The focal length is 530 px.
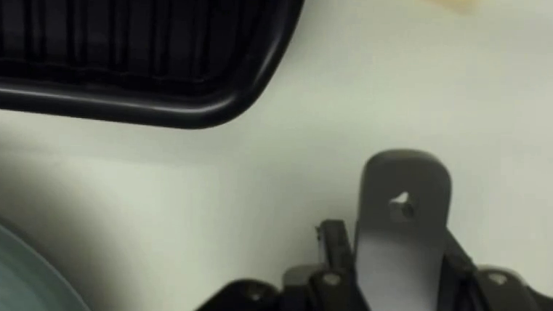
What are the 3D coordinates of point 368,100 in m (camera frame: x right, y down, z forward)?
(0.044, -0.026, 0.255)

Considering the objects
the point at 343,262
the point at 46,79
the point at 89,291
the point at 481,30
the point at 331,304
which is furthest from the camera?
the point at 89,291

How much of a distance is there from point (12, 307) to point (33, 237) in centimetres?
3.8

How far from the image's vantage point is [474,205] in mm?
274

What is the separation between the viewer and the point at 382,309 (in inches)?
5.57

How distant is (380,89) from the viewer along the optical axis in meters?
0.25

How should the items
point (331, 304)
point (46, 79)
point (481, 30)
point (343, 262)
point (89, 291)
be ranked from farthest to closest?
point (89, 291) → point (481, 30) → point (46, 79) → point (343, 262) → point (331, 304)

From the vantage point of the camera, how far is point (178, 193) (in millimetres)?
261

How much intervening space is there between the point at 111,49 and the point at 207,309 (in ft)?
0.52

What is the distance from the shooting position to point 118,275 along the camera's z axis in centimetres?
27.0

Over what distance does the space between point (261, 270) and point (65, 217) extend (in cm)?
10.1

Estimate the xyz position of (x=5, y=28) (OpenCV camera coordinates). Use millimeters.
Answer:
(-115, -54, 232)

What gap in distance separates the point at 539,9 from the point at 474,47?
0.03 m

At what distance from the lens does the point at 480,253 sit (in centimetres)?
28.2

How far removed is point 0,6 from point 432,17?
0.19 meters

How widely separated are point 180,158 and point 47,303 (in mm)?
98

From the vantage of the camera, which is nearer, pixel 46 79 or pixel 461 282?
pixel 461 282

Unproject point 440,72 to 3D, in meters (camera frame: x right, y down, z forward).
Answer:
(0.077, -0.039, 0.254)

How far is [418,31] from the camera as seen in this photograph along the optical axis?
0.815ft

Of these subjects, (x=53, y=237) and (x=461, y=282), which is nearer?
(x=461, y=282)

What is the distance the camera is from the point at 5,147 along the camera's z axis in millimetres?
249

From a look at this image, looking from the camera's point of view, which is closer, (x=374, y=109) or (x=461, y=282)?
(x=461, y=282)

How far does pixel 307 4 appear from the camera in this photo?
0.791ft
